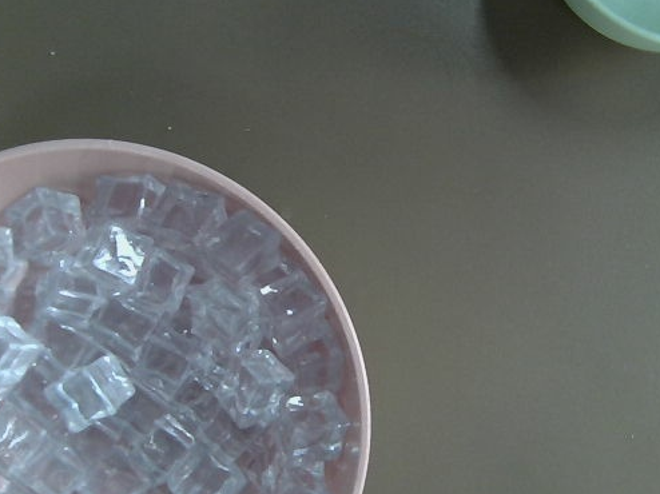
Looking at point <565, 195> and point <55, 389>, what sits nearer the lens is point <55, 389>.
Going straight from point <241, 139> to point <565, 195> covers 17 centimeters.
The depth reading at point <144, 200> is 25 centimeters.
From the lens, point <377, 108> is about 31 centimeters away.
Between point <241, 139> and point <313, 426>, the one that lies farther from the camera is point <241, 139>.
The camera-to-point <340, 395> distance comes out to 24 centimeters.
